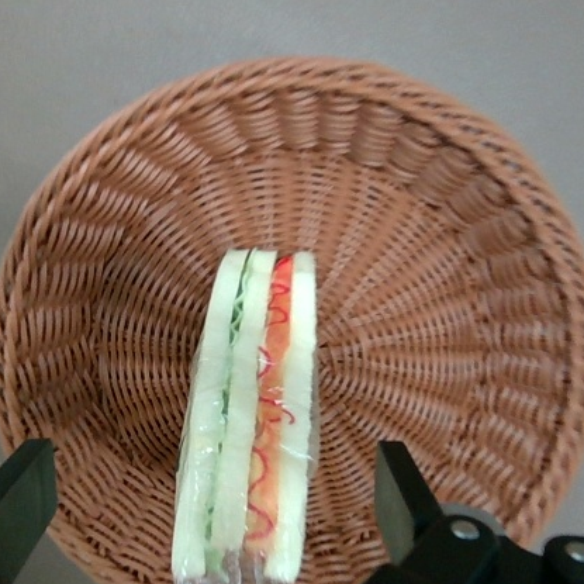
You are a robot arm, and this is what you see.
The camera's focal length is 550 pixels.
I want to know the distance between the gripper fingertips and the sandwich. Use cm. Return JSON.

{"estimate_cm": 6.2}

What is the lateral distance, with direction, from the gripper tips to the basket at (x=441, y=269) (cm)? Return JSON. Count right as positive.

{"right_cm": 11.0}

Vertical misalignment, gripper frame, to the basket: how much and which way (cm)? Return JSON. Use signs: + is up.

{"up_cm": 3.3}

